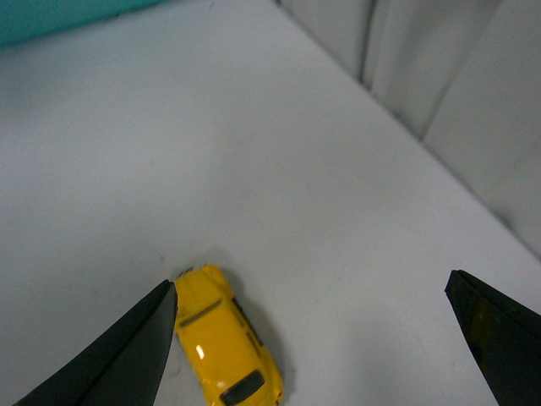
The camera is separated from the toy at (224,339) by 195 mm.
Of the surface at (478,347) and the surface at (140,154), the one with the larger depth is the surface at (140,154).
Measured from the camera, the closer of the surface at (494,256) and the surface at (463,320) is the surface at (463,320).
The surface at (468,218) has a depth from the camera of 279 mm.
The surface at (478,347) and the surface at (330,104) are 295 mm apart.
